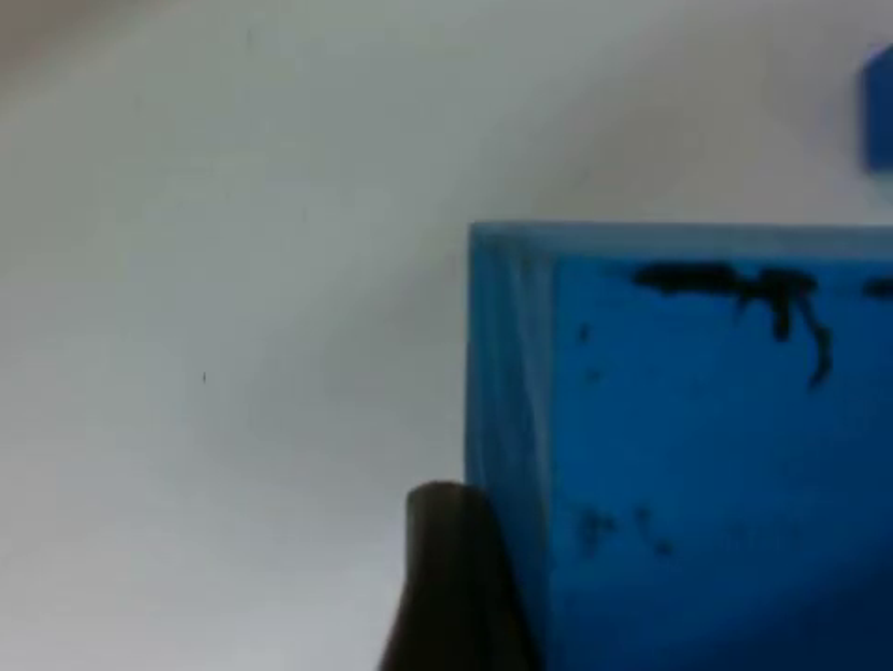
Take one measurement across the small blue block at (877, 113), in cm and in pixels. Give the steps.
Actual size ~ 3.2 cm
Edge pixels: (877, 55), (877, 171)
Apparent size = 171 - 55 = 116 px
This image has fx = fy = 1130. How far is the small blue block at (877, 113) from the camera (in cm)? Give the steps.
Depth = focal length * actual size / apparent size = 1130 * 3.2 / 116 = 31.2 cm
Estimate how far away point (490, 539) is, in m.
0.102
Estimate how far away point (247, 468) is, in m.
0.316
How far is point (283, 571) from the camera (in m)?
0.312
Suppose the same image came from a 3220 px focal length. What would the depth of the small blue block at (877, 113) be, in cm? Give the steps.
Depth = focal length * actual size / apparent size = 3220 * 3.2 / 116 = 88.8 cm
